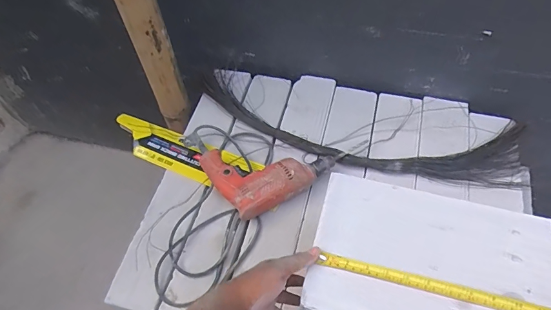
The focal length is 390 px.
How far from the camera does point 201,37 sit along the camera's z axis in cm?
88.3

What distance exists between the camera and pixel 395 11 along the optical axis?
765 millimetres

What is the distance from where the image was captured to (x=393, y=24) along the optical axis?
78.1 centimetres

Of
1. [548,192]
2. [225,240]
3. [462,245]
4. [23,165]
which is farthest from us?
[23,165]

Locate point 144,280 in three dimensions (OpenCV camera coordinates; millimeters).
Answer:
(-230, 221, 688)

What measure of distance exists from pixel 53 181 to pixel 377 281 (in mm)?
1481

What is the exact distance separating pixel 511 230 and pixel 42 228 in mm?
1571

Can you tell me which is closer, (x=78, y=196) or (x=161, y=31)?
(x=161, y=31)

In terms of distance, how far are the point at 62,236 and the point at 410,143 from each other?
135.1 centimetres

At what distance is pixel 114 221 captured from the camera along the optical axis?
1.588 metres

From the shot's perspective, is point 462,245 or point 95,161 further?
point 95,161

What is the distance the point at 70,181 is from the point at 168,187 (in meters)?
0.988

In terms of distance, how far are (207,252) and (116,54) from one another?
2.042 feet

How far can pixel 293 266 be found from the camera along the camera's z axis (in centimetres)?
48.1

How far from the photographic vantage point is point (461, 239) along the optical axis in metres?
0.507

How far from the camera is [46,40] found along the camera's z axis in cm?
105.3

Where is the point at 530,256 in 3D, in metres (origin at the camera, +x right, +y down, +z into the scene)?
(0.324, 0.129, 0.497)

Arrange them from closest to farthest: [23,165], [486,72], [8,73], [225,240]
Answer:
[225,240]
[486,72]
[8,73]
[23,165]

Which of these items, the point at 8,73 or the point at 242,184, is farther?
the point at 8,73

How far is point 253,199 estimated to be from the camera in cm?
71.3

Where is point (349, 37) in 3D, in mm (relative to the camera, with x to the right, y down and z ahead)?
(154, -245, 813)

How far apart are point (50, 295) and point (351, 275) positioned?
1.343 m

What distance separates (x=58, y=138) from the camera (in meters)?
1.581
